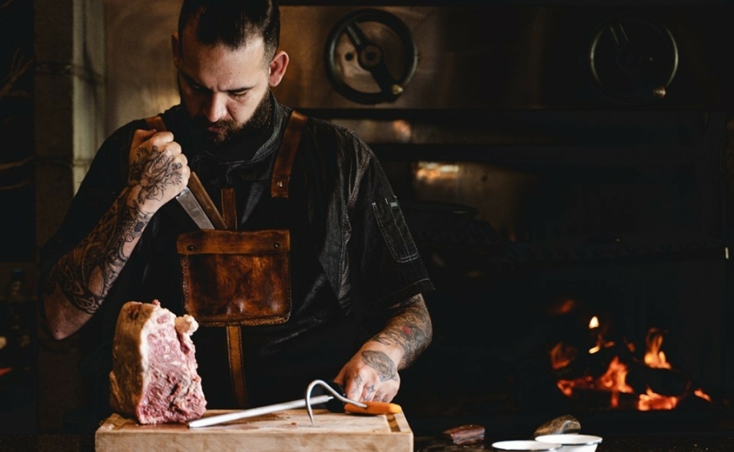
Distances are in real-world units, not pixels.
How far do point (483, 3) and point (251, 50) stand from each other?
1499mm

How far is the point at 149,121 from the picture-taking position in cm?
234

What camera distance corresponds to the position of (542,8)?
3.35m

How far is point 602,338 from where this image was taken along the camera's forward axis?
355 centimetres

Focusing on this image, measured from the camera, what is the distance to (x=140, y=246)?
2.30 meters

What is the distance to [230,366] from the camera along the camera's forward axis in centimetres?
224

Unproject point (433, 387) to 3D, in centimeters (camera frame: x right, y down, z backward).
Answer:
(24, 58, -352)

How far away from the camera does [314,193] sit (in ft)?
7.70

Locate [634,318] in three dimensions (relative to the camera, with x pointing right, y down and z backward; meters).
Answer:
(0.98, 0.34, -3.55)

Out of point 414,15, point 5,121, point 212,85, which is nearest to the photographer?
point 212,85

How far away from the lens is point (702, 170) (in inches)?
141

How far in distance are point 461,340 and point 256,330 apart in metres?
1.40

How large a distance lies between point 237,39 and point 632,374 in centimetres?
205

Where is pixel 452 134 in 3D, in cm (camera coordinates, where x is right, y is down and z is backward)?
(31, -33, -353)

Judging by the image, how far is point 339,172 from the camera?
2382 millimetres

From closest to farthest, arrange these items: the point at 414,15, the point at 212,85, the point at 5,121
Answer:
the point at 212,85 < the point at 414,15 < the point at 5,121

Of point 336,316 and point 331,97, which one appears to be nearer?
point 336,316

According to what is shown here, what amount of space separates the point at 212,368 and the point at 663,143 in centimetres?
206

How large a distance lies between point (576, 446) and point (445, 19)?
6.48 ft

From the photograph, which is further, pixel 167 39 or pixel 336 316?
pixel 167 39

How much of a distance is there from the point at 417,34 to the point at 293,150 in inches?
46.5

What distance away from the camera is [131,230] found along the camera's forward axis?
84.2 inches

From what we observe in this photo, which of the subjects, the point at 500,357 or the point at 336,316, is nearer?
the point at 336,316
